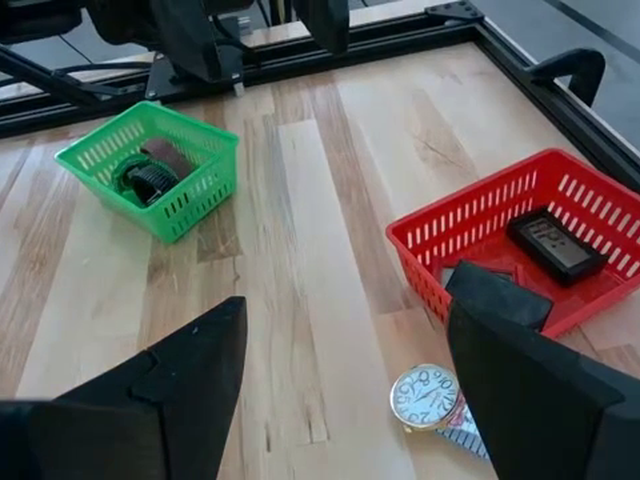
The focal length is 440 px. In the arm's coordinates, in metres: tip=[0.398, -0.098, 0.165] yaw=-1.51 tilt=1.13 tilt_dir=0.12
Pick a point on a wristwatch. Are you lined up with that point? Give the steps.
Wristwatch: pixel (427, 398)
Spot straight below the gripper: below the image
Offset right in the image ~ 0.038 m
Offset up in the image ~ 0.045 m
Image right, in the arm's axes = (cos(yaw), sin(yaw)) = (cos(-1.51), sin(-1.51)) = (0.061, -0.998)
Image up, in the arm's axes = (-sin(yaw), cos(yaw)) = (0.998, 0.061)
Move = offset right * image right + offset up * image up = 0.038 * (0.061, -0.998) + 0.045 * (0.998, 0.061) = (0.047, -0.035) m
Target = tip + move = (0.398, -0.098) + (0.047, -0.035) = (0.445, -0.133) m
Length of the move = sqrt(0.047**2 + (-0.035)**2) = 0.059 m
Lined up (within 0.02 m)? 0.059 >= 0.02, so no
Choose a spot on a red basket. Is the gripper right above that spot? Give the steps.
Red basket: pixel (487, 250)
Spot straight below the gripper: below the image
Offset right in the image ~ 0.106 m
Offset up in the image ~ 0.166 m
Image right, in the arm's axes = (cos(yaw), sin(yaw)) = (cos(-1.51), sin(-1.51)) = (0.061, -0.998)
Image up, in the arm's axes = (-sin(yaw), cos(yaw)) = (0.998, 0.061)
Move = offset right * image right + offset up * image up = 0.106 * (0.061, -0.998) + 0.166 * (0.998, 0.061) = (0.172, -0.096) m
Target = tip + move = (0.398, -0.098) + (0.172, -0.096) = (0.570, -0.194) m
Length of the move = sqrt(0.172**2 + (-0.096)**2) = 0.197 m
Lined up (within 0.02 m)? 0.197 >= 0.02, so no
